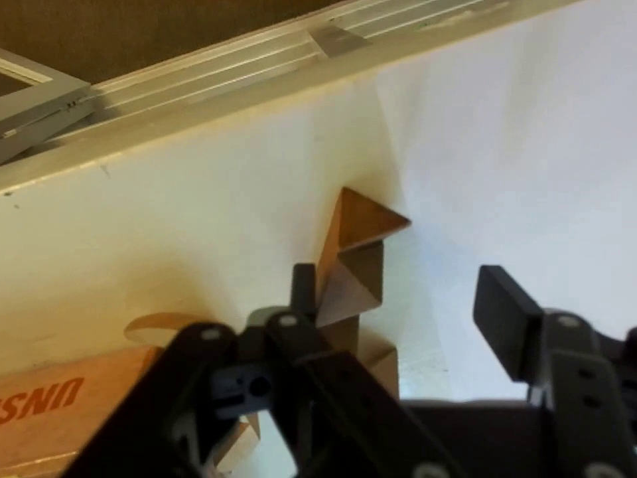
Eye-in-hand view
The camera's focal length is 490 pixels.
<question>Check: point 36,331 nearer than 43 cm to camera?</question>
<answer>Yes.</answer>
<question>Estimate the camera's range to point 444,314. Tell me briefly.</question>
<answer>19.5 cm, roughly.</answer>
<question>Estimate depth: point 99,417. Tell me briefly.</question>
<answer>I'd estimate 15.6 cm.</answer>
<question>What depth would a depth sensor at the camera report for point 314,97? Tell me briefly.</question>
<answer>Close to 15.5 cm.</answer>
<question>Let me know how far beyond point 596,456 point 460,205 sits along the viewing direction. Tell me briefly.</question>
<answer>It's 10.1 cm farther away.</answer>
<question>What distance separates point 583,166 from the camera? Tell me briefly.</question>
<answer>Maybe 17.1 cm.</answer>
